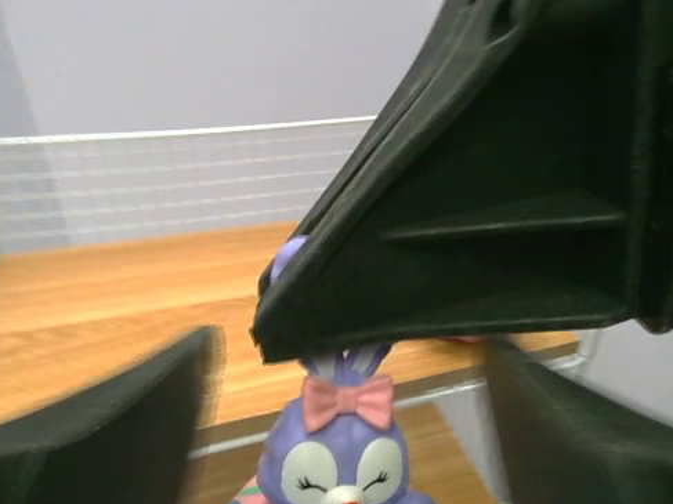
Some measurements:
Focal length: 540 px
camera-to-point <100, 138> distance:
0.339 m.
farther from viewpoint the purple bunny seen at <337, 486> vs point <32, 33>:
Point <32, 33>.
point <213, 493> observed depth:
0.378 m.
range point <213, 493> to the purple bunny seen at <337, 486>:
0.296 m.
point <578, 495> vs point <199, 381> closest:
Point <578, 495>.
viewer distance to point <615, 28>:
0.091 m.
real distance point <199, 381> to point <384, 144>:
0.071 m.
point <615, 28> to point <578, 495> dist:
0.076 m.
